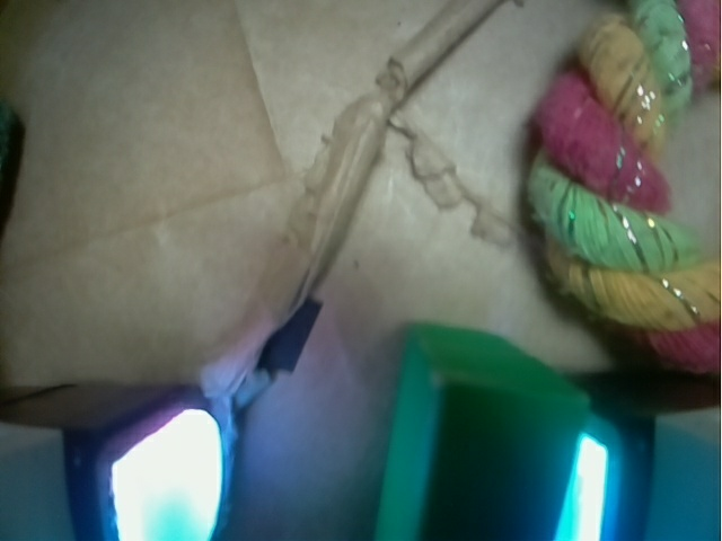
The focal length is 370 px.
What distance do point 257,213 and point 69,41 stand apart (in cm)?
5.0

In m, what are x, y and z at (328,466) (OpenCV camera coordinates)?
(-0.002, 0.033, 0.063)

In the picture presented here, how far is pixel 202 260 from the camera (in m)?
0.061

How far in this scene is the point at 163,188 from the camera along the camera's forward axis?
61mm

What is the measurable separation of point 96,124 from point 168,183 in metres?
0.018

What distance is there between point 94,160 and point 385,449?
0.232ft

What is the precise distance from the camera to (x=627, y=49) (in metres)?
0.047

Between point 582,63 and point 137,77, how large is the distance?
0.073 metres

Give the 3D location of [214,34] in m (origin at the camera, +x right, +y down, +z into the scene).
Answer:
(-0.022, -0.041, 0.060)

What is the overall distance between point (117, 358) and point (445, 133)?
0.218 ft

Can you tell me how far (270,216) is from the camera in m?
0.060

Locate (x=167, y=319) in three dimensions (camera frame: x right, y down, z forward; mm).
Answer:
(-29, 7, 62)

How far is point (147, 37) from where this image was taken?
0.061 metres

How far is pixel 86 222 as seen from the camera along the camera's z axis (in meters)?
0.062

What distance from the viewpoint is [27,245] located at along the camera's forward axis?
6.3 centimetres

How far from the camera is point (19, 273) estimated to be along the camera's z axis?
6.3 centimetres

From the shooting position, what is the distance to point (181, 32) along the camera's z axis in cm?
6.1

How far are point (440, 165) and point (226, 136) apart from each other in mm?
35
